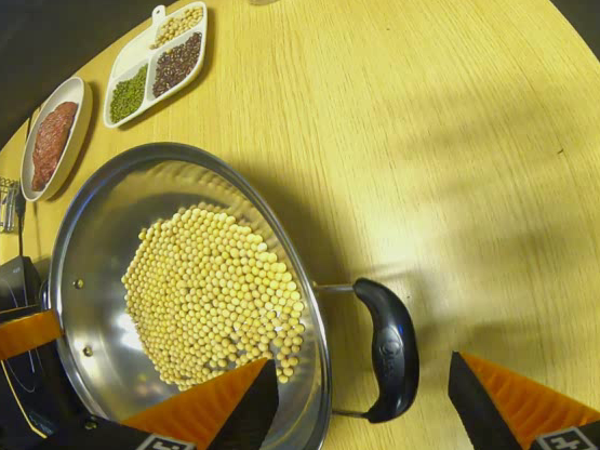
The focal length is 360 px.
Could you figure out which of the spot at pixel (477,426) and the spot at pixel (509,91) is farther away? The spot at pixel (509,91).
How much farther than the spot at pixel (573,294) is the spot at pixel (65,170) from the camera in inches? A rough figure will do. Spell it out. Nine inches.
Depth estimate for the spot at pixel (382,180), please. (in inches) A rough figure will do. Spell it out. Eight inches.
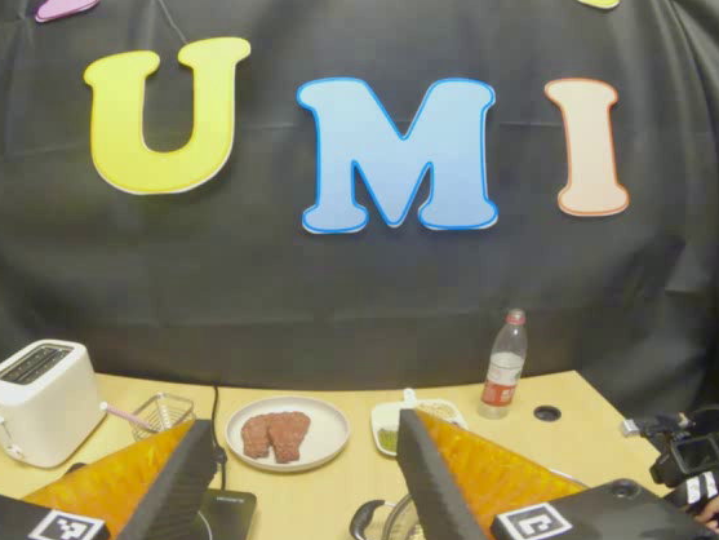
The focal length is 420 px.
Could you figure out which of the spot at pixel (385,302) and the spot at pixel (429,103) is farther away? The spot at pixel (385,302).
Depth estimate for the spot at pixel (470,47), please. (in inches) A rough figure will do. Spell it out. Twenty-six inches.
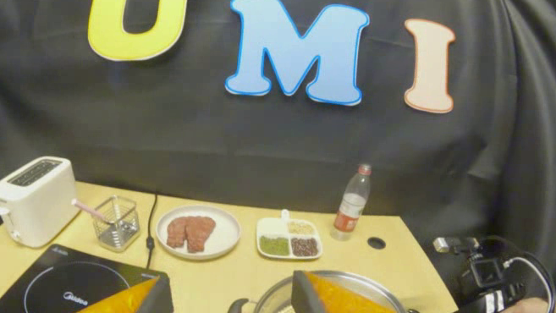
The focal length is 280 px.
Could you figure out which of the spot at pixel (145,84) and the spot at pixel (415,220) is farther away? The spot at pixel (415,220).
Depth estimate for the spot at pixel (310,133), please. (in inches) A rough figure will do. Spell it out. Twenty-nine inches.
